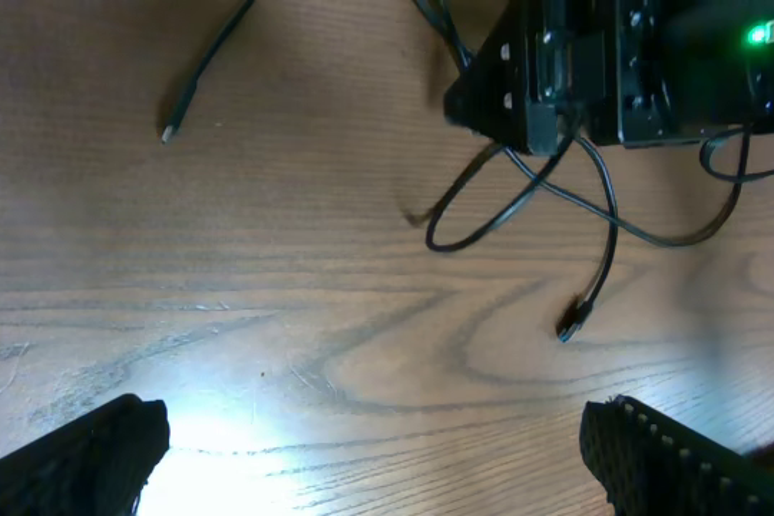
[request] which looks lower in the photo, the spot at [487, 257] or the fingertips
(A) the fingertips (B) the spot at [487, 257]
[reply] A
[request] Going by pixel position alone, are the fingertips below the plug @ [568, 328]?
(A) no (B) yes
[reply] B
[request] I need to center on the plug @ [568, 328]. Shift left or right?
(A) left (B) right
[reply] B
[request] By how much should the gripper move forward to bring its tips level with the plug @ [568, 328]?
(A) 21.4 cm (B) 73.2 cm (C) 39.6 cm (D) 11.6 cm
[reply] A
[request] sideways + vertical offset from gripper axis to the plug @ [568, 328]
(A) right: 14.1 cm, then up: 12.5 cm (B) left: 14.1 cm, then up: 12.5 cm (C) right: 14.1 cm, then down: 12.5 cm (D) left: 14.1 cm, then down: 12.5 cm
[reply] C
